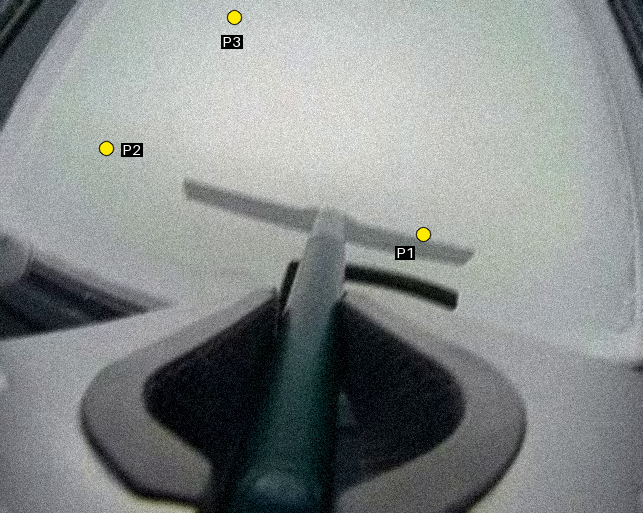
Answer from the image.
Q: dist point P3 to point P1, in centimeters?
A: 31.1
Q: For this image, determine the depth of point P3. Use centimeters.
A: 28.3
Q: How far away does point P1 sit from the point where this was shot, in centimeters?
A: 27.4
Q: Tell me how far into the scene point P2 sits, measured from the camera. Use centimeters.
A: 26.2
